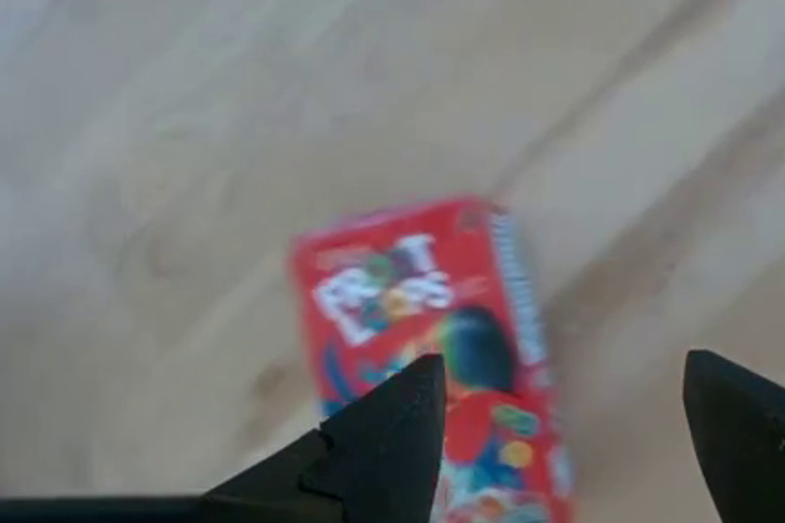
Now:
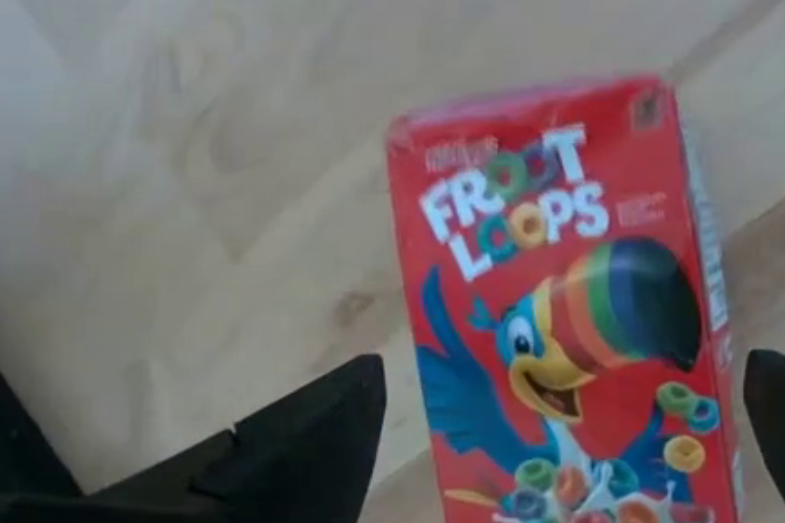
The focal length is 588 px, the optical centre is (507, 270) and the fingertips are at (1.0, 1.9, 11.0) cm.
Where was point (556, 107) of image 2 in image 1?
[407, 220]
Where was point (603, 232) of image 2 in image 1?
[448, 304]
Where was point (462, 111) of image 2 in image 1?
[342, 226]
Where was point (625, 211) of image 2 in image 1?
[461, 288]
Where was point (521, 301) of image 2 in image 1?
[396, 357]
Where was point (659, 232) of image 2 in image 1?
[485, 301]
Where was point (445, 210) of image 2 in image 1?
[336, 297]
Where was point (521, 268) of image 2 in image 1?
[394, 334]
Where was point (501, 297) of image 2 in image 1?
[381, 356]
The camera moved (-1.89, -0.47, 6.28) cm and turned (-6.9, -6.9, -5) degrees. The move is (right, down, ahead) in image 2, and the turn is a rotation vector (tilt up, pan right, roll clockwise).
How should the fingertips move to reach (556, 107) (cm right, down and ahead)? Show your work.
Same point in image 1: (407, 220)
Lens distortion: small
Without the rotation = (407, 220) rotated by (6.9, 6.9, 5) degrees = (485, 143)
Shift in x = 485 - 556 = -71 px
Pixels from centre = 485 - 507 = -22 px
Depth = (focal length * move right - pixels from centre * move ahead) / shift = (588 * (-1.89) - (-22) * 6.28) / (-71) = (-1111.32 - (-138.16)) / (-71) = -973.16 / (-71) = 13.7 cm
Right of the camera = (x - centre x) * depth / focal length = (556 - 507) * 13.7 / 588 = 1.1 cm
Down from the camera = (y - centre y) * depth / focal length = (107 - 270) * 13.7 / 588 = -3.8 cm
From the fingertips = (right, down, depth) - fingertips = (1.1, -3.8, 13.7) - (1.0, 1.9, 11.0) = (0.1, -5.7, 2.7) cm
Between the fingers? no
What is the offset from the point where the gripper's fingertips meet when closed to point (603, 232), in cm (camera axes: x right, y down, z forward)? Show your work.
Same point in image 1: (448, 304)
Lens distortion: small
Without the rotation = (448, 304) rotated by (6.9, 6.9, 5) degrees = (519, 231)
Shift in x = 519 - 603 = -84 px
Pixels from centre = 519 - 507 = 12 px
Depth = (focal length * move right - pixels from centre * move ahead) / shift = (588 * (-1.89) - 12 * 6.28) / (-84) = (-1111.32 - 75.36) / (-84) = -1186.68 / (-84) = 14.1 cm
Right of the camera = (x - centre x) * depth / focal length = (603 - 507) * 14.1 / 588 = 2.3 cm
Down from the camera = (y - centre y) * depth / focal length = (232 - 270) * 14.1 / 588 = -0.9 cm
From the fingertips = (right, down, depth) - fingertips = (2.3, -0.9, 14.1) - (1.0, 1.9, 11.0) = (1.3, -2.8, 3.1) cm
Between the fingers? no
